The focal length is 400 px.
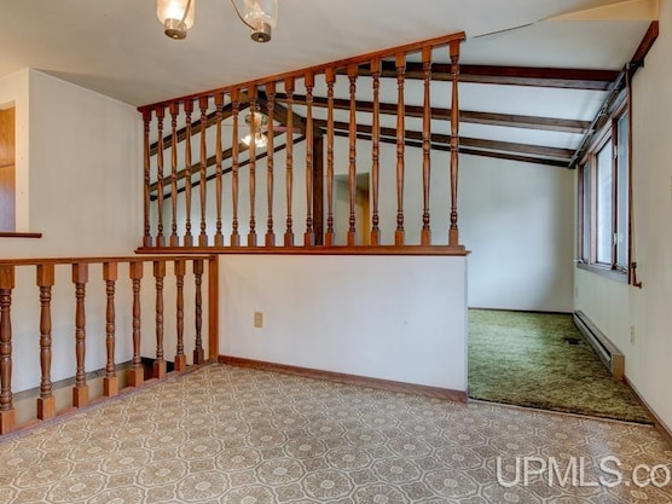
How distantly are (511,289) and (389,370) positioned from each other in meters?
3.99

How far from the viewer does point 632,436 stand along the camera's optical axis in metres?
2.00

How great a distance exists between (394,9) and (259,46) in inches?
38.0

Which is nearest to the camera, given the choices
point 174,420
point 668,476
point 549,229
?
point 668,476

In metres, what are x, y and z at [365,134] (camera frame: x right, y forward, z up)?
(0.45, 6.08, 1.79)

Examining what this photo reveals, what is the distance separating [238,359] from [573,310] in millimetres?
4770

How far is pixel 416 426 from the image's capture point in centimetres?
211

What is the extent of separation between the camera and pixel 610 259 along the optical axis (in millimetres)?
3701

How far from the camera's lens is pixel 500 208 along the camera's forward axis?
599cm

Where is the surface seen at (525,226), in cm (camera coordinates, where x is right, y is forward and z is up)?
(278, 591, 37)

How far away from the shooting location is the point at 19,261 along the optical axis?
6.63 feet

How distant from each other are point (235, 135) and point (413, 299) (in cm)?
200

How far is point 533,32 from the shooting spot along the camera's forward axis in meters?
2.49

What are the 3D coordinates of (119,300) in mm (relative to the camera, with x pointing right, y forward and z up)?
(-2026, 3664, -452)

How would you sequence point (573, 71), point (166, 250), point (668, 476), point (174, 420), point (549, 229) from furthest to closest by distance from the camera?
1. point (549, 229)
2. point (166, 250)
3. point (573, 71)
4. point (174, 420)
5. point (668, 476)

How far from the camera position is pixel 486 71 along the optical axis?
3.07 metres

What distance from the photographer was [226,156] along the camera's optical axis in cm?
654

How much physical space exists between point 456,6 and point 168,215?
7.37m

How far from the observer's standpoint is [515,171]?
5899mm

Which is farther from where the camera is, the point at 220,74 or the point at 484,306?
the point at 484,306

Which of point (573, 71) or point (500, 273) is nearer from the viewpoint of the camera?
point (573, 71)

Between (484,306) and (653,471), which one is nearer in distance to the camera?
(653,471)

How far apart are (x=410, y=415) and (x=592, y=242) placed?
11.5 feet
